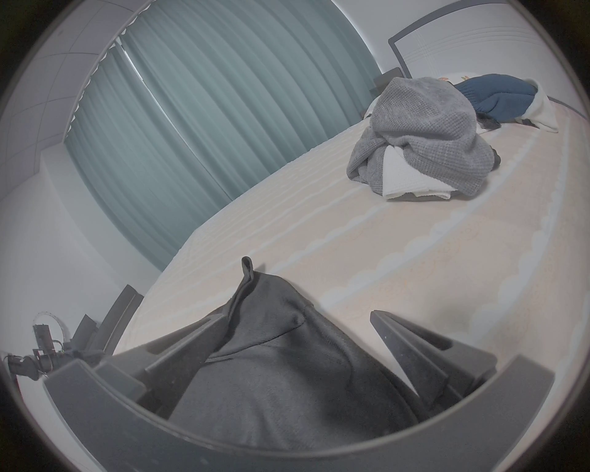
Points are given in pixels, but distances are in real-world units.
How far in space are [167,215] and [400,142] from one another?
1944 mm

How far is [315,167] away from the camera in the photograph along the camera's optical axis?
19.29 inches

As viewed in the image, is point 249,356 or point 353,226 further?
point 353,226

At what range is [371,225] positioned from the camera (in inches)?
6.43

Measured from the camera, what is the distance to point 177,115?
91.8 cm

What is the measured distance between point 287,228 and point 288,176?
0.392 m

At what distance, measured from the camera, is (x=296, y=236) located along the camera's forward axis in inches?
9.22

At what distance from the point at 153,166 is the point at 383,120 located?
5.934 ft

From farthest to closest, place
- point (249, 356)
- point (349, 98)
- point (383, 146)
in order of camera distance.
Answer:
point (349, 98)
point (383, 146)
point (249, 356)

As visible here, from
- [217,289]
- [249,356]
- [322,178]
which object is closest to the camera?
[249,356]

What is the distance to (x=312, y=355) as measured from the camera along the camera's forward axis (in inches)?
3.60

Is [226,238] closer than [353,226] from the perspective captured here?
No

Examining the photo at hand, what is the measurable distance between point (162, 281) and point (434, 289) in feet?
2.917

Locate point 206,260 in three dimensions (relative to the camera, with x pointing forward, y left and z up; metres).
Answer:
(0.394, 0.237, -0.065)

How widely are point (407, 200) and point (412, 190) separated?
20mm

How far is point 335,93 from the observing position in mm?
958

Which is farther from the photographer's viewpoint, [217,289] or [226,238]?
[226,238]

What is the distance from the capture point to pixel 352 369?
0.073m

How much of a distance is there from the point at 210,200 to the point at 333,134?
47.86 inches

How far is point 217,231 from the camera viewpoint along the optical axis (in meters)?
0.586

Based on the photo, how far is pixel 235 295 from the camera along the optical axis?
169 millimetres

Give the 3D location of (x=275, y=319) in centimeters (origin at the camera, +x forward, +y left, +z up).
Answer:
(12.5, 1.6, -7.0)

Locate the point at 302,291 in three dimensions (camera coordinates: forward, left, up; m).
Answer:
(0.149, -0.008, -0.053)
